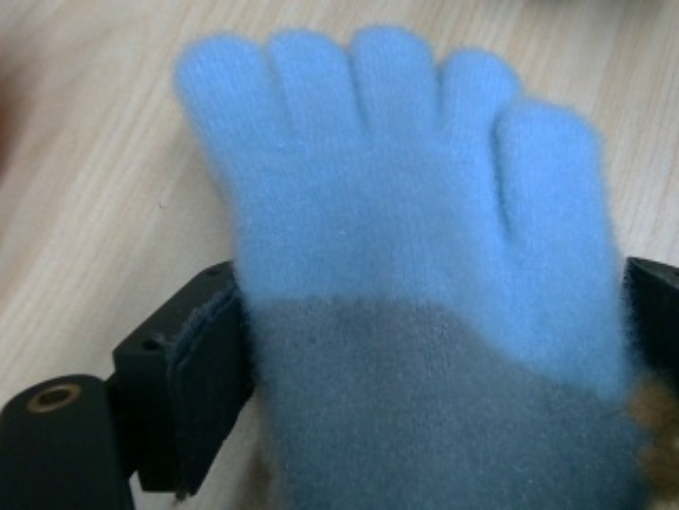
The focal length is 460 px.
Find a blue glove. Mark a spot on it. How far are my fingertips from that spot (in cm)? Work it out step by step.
Where the fingertips would meet: pixel (438, 285), depth ~ 11.4 cm
Blue glove: pixel (406, 245), depth ~ 8.1 cm
Forward = object depth - fingertip depth = 8.1 - 11.4 = -3.3 cm
Right of the fingertips ~ -0.8 cm
Down from the fingertips ~ -0.9 cm
Total distance = sqrt(forward**2 + right**2 + down**2) = sqrt((-3.3)**2 + (-0.8)**2 + (-0.9)**2) = 3.5 cm
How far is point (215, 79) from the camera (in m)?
0.088
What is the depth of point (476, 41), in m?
0.129
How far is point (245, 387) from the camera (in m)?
0.082
